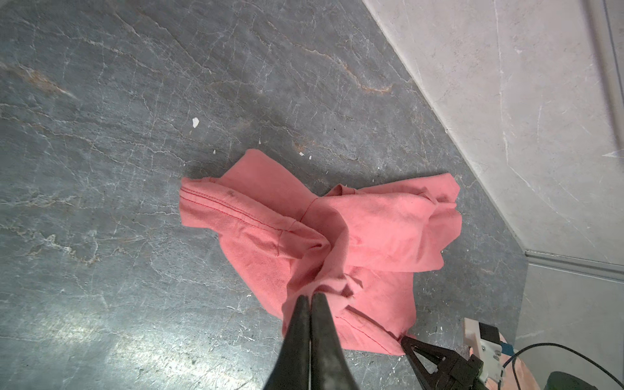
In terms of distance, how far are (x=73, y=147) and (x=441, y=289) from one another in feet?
1.938

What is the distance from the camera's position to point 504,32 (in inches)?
13.00

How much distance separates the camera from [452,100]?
45.5 cm

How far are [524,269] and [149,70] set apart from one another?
1016mm

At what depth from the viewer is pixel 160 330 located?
0.214m

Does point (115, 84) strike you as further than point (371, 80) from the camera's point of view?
No

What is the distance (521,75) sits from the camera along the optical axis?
362 mm

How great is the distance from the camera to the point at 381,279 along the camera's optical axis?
361 mm

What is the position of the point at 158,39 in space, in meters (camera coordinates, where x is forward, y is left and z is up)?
(0.221, 0.155, 0.138)

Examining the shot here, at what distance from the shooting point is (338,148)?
0.330 m

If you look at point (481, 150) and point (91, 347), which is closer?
point (91, 347)

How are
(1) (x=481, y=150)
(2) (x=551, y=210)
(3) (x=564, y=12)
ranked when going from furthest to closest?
(2) (x=551, y=210), (1) (x=481, y=150), (3) (x=564, y=12)

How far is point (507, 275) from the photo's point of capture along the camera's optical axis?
0.617 metres

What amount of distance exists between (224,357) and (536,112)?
606 mm

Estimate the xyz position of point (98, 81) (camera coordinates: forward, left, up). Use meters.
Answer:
(0.197, 0.193, 0.088)

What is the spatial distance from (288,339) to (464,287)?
23.05 inches

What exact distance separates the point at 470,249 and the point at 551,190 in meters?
0.221

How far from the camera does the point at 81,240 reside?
7.40 inches

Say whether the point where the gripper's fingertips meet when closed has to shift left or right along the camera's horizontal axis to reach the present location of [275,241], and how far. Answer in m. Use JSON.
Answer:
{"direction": "left", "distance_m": 0.038}

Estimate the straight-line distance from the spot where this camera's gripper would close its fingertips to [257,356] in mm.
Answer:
225

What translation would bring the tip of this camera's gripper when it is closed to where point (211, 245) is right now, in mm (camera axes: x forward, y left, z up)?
(145, 109, -10)

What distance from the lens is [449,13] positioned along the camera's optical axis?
345 mm

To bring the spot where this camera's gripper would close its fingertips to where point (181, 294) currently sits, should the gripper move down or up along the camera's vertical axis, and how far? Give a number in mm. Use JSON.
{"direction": "down", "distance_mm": 53}

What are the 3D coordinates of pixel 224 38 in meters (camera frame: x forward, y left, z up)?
(0.252, 0.101, 0.159)

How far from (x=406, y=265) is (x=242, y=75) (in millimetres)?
366

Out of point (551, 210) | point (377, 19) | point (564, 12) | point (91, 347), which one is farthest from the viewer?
point (551, 210)

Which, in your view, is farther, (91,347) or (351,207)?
(351,207)
